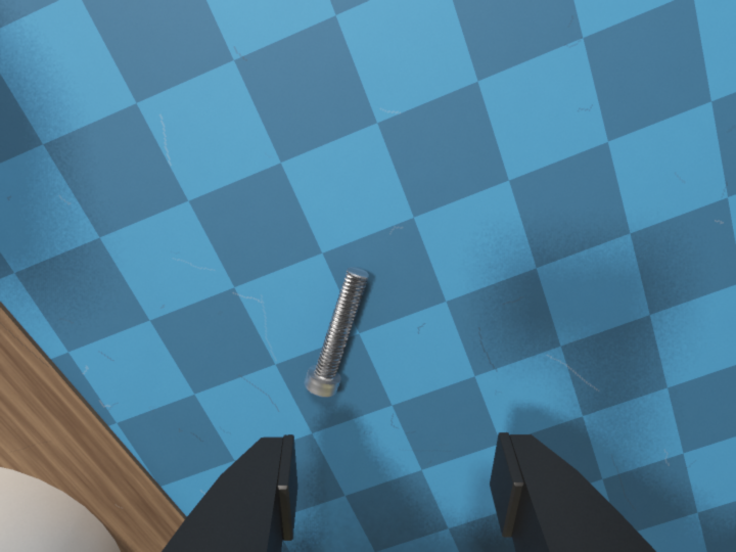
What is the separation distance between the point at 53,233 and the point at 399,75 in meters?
0.094

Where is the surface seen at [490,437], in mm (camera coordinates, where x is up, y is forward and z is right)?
(-48, 174, 36)

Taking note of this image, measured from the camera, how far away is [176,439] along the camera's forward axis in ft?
0.562

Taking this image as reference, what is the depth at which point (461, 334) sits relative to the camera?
161mm

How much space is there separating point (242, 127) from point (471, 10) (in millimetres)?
59

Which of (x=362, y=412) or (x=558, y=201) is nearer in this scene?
(x=558, y=201)

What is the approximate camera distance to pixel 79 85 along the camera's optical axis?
0.441 feet

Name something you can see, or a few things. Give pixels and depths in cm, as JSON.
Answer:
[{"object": "bolt", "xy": [336, 335], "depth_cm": 15.2}]

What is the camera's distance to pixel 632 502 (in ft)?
0.605

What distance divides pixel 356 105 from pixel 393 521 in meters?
0.127

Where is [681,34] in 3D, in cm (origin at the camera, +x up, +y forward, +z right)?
(5.5, 13.3, 7.1)

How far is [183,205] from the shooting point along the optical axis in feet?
0.477

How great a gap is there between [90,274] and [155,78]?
54 mm

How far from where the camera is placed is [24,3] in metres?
0.128

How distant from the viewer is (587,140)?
0.465 ft

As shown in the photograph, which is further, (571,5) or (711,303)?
(711,303)

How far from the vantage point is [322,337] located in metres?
0.160
